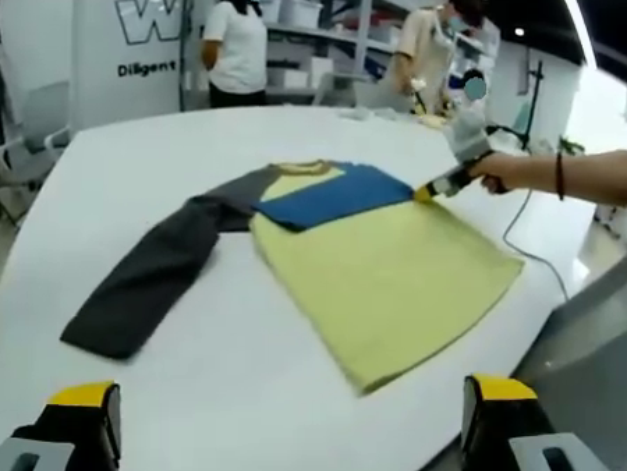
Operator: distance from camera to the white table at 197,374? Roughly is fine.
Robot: 8in
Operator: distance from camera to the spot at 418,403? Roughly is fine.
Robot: 8in
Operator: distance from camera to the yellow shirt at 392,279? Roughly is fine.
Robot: 13in
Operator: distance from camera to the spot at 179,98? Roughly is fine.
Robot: 90in
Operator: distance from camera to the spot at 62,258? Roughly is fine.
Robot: 11in
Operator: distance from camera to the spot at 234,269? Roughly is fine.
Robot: 12in
